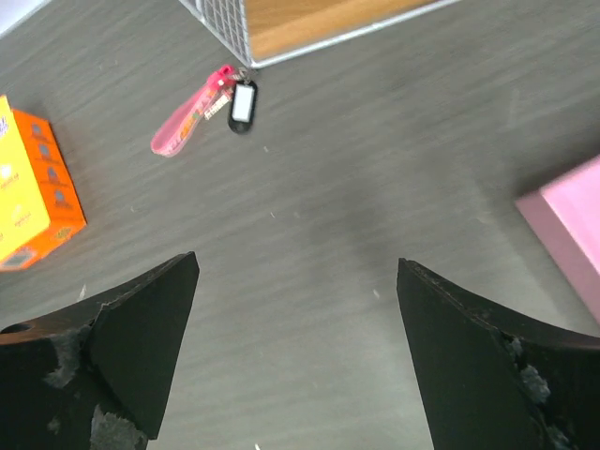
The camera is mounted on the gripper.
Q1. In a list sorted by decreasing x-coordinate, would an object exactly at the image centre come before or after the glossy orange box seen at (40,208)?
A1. before

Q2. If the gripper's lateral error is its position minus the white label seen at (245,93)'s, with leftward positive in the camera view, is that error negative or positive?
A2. negative

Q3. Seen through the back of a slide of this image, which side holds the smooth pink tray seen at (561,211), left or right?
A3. left

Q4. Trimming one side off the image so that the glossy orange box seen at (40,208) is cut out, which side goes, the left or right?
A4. left

